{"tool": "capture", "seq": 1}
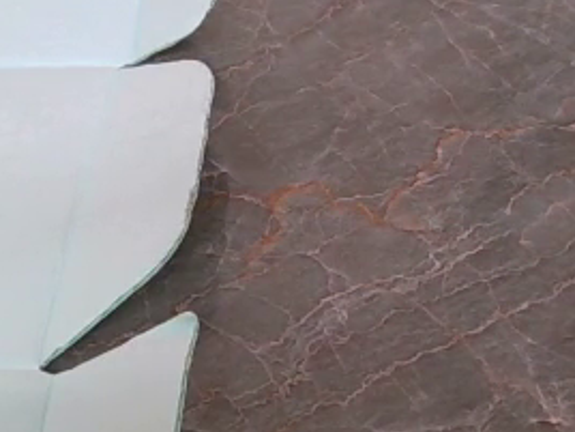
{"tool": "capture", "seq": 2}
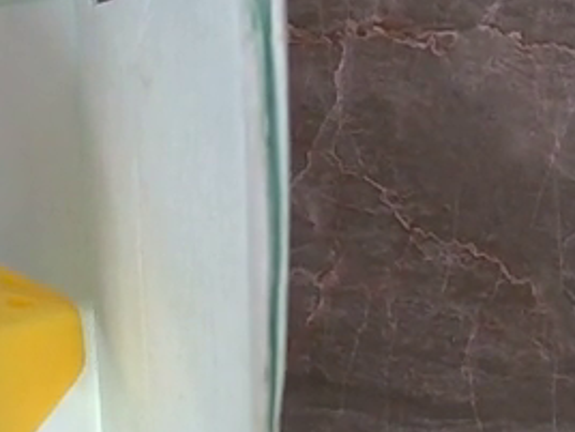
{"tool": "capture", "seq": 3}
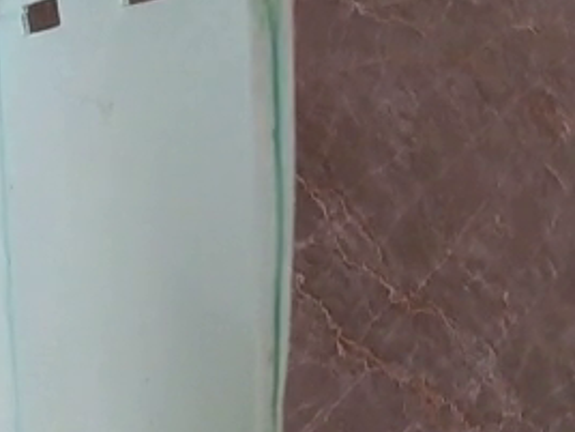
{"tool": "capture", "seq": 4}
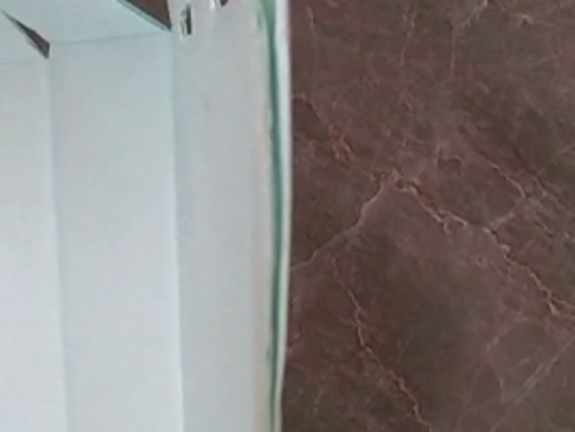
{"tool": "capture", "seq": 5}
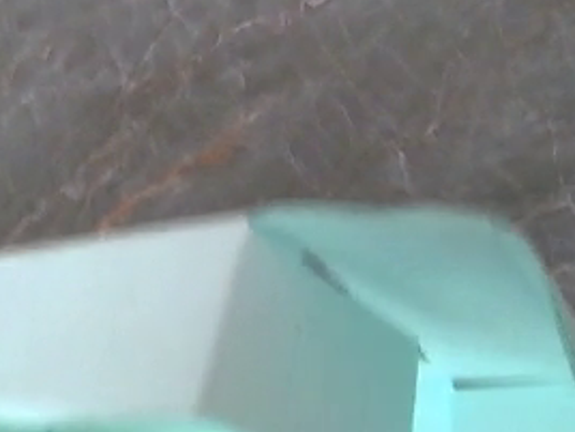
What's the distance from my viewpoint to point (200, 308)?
138 mm

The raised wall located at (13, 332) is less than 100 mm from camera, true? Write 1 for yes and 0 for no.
0

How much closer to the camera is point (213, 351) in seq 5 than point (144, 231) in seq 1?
73 mm

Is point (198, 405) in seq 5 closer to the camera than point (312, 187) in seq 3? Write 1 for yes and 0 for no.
1

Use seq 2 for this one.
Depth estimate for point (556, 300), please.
194 mm

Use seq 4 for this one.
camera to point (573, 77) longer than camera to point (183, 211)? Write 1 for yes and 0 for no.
1

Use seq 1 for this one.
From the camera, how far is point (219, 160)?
221 mm

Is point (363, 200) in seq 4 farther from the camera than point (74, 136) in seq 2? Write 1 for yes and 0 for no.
1

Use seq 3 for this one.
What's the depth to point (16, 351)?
176 mm

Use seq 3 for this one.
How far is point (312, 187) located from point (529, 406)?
93 mm

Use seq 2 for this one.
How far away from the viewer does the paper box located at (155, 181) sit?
179 mm

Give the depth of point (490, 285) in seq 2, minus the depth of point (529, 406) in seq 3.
-40 mm

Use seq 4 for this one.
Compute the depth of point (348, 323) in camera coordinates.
249 mm

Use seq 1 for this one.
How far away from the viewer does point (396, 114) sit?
229 mm

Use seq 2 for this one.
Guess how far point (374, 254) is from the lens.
206 mm

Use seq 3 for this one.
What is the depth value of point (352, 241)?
213 mm

